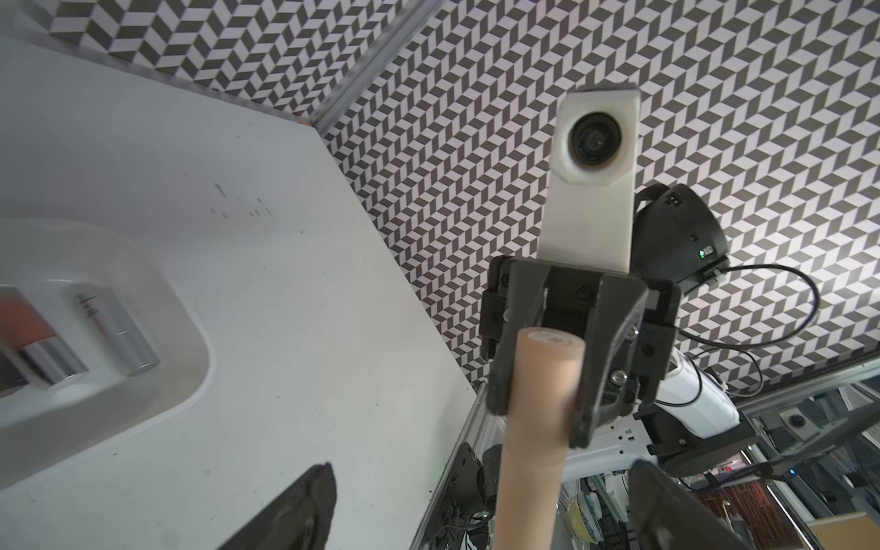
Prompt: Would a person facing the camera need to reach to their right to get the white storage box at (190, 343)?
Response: yes

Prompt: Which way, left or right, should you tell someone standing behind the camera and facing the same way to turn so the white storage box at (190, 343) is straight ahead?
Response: left

